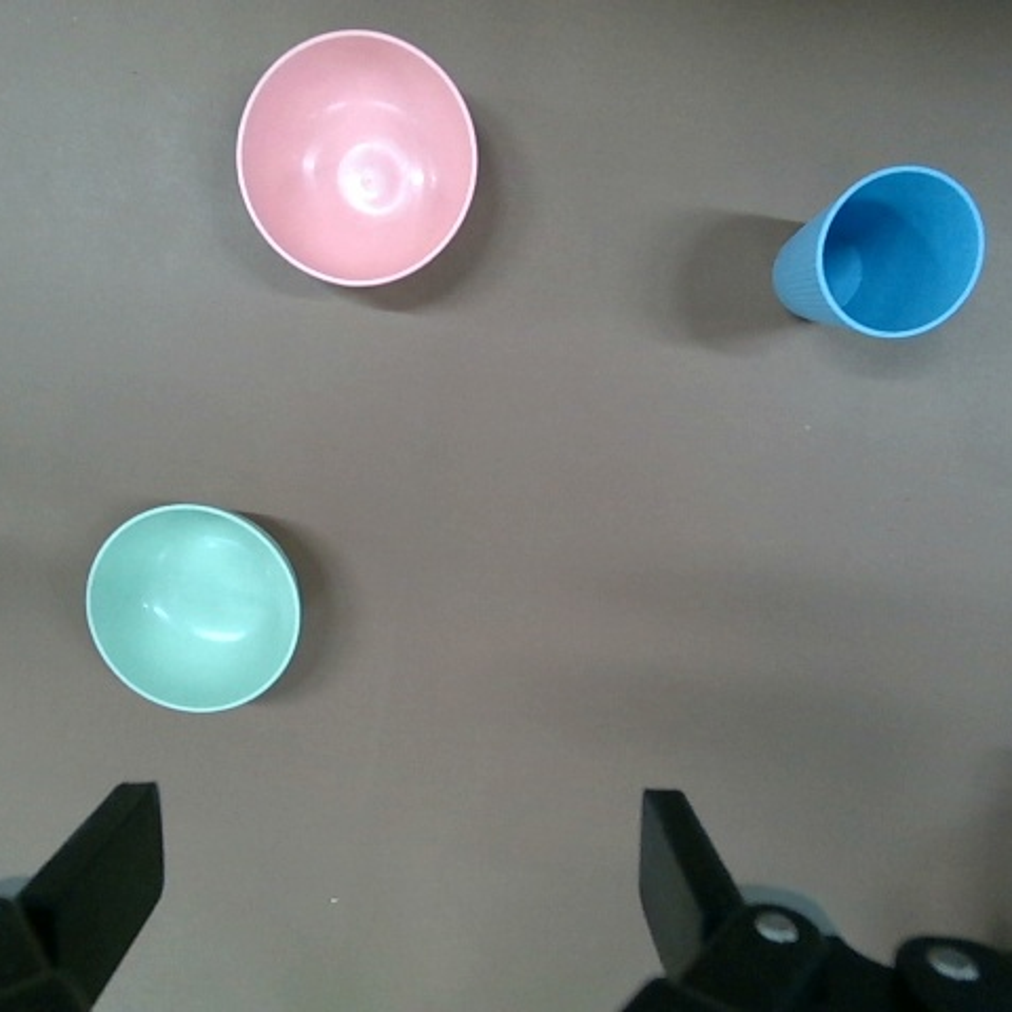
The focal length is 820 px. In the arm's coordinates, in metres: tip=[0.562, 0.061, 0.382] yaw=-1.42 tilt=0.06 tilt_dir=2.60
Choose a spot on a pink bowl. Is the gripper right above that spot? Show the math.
Pink bowl: pixel (357, 135)
Spot straight below the gripper: (463, 505)
Offset right in the picture ≈ -0.060 m
Offset up in the picture ≈ 0.228 m
Picture right, in the arm's axes = (cos(yaw), sin(yaw)) = (cos(-1.42), sin(-1.42)) = (0.150, -0.989)
Picture up, in the arm's axes = (-sin(yaw), cos(yaw)) = (0.989, 0.150)
Move = offset right · picture right + offset up · picture up = -0.060 · (0.150, -0.989) + 0.228 · (0.989, 0.150) = (0.216, 0.094) m
Target = tip + move = (0.562, 0.061) + (0.216, 0.094) = (0.778, 0.155) m
Distance to move = √(0.216² + 0.094²) = 0.236 m
Lined up (within 0.02 m)? 0.236 ≥ 0.02, so no
